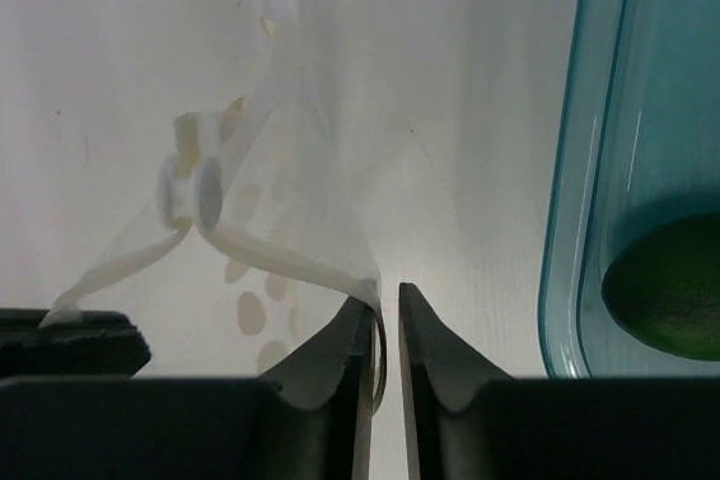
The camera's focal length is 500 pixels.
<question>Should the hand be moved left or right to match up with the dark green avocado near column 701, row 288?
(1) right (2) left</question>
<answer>1</answer>
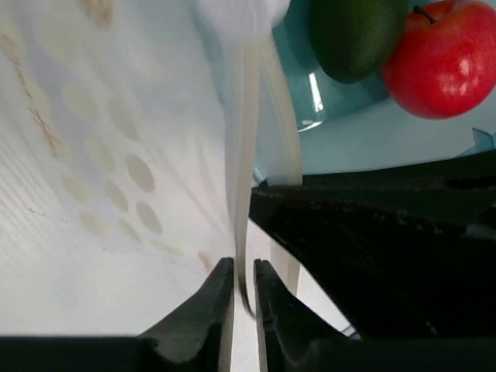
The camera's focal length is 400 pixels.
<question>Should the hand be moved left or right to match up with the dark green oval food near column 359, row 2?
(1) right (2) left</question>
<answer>1</answer>
